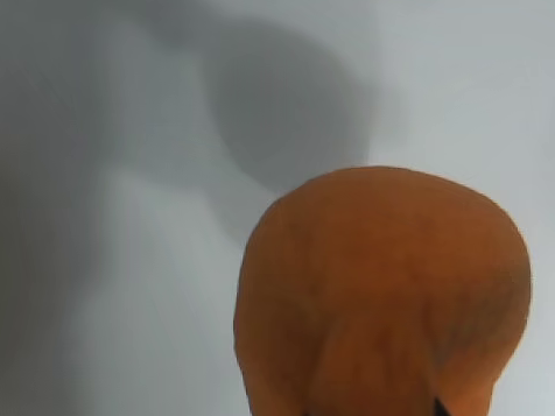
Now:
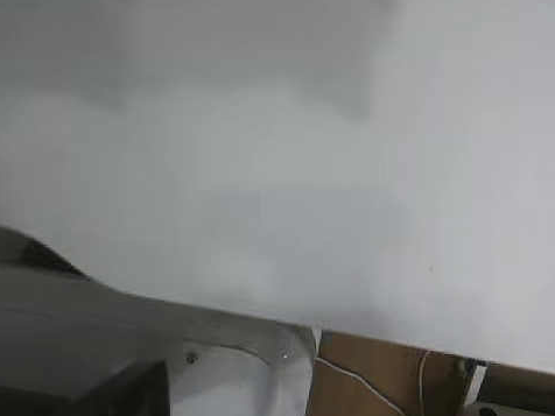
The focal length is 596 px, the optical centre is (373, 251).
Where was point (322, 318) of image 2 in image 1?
out of view
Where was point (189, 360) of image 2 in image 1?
out of view
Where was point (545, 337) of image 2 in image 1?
out of view
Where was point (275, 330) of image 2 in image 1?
out of view
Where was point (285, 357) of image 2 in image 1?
out of view
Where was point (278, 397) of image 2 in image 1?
out of view
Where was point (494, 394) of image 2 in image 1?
out of view
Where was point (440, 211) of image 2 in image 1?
out of view
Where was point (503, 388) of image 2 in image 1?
out of view
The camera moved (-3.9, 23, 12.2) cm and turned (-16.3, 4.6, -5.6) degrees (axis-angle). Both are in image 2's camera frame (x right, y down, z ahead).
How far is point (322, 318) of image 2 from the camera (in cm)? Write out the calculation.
In image 1: out of view, so can't triangulate
Estimated depth ~ 28.3 cm
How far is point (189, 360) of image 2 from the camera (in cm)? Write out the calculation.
In image 1: out of view, so can't triangulate
Estimated depth ~ 43.3 cm
